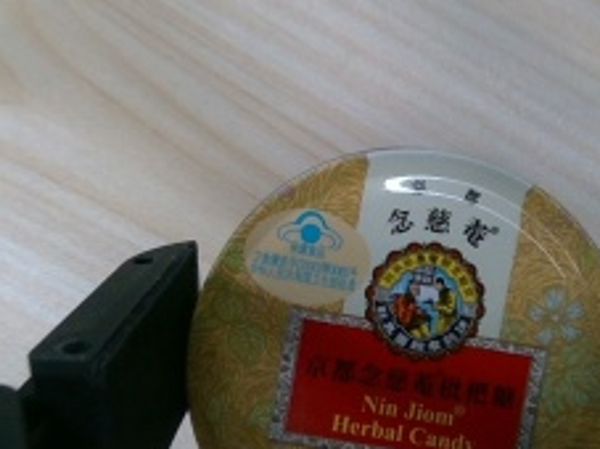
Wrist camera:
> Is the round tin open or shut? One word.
shut
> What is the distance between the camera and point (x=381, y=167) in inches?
The camera sees point (x=381, y=167) at a depth of 3.1 in.
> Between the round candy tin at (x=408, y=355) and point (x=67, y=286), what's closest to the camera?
When the round candy tin at (x=408, y=355) and point (x=67, y=286) are compared by distance to the camera, the closer is the round candy tin at (x=408, y=355).
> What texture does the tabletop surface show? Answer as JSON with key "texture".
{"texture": "wood grain"}
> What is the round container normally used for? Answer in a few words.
holding herbal candy
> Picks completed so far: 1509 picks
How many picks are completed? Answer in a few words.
1509 picks
